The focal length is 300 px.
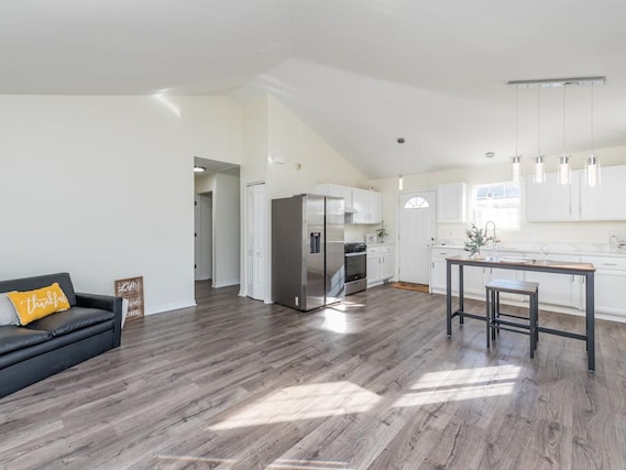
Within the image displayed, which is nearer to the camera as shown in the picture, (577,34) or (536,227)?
(577,34)

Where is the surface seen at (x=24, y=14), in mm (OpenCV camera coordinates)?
(-2107, -1604, 2061)

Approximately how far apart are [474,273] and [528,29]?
13.3ft

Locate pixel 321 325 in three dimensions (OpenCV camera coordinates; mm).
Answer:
(107, 1250, 4132)

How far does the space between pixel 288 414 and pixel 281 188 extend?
3.99 meters

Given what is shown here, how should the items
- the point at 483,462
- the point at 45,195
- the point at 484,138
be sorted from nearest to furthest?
the point at 483,462 < the point at 45,195 < the point at 484,138

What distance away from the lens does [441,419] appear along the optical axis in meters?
2.14

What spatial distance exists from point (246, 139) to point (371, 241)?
12.2 ft

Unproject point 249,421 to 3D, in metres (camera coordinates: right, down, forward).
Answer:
(-0.45, 1.30, 2.06)

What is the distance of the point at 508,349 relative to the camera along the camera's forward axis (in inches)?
134

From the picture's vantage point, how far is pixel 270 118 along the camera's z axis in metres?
5.26

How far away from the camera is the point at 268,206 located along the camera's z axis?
5266mm

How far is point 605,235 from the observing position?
493 cm

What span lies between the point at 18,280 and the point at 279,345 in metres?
2.86

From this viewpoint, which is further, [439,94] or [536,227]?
[536,227]

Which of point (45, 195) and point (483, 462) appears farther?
point (45, 195)

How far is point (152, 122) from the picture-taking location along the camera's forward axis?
4437mm

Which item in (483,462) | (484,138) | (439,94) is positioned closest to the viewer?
(483,462)

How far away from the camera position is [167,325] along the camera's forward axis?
157 inches

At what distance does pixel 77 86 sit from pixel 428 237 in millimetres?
6597

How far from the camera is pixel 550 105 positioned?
4.09 meters

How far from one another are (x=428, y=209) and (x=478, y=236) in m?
2.48

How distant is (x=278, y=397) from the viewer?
2.35m
